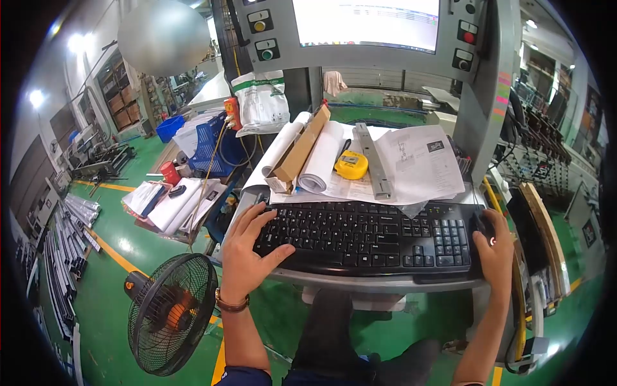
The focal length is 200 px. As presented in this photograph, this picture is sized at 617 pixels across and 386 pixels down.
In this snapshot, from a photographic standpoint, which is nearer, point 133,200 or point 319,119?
point 319,119

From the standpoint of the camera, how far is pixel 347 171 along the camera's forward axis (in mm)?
403

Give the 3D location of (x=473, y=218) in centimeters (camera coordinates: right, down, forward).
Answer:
(34.4, 5.1, 32.1)

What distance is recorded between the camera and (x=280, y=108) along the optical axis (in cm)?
71.2

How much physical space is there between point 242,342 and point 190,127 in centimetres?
95.0

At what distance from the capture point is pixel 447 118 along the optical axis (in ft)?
3.781

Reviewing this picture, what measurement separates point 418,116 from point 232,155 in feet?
11.989

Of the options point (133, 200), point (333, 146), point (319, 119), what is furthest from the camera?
point (133, 200)

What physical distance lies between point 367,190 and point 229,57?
2.533 ft

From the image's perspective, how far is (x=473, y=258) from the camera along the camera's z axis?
265mm

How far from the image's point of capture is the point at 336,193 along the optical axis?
0.384 m

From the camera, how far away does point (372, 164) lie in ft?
1.364

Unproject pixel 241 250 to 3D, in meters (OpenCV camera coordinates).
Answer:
(-0.111, 0.086, 0.285)

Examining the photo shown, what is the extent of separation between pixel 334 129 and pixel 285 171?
0.210m

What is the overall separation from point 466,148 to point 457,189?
32.2 centimetres

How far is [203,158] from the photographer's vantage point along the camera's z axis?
3.089 ft

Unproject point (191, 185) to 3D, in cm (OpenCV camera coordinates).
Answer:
(-60.8, -4.6, 85.5)

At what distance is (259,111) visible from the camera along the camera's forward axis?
2.236 feet

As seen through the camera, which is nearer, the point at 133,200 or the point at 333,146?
the point at 333,146

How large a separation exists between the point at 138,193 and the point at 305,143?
117.8 cm

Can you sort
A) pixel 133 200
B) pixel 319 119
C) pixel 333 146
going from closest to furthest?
1. pixel 333 146
2. pixel 319 119
3. pixel 133 200

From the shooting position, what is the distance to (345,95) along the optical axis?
3.510 metres
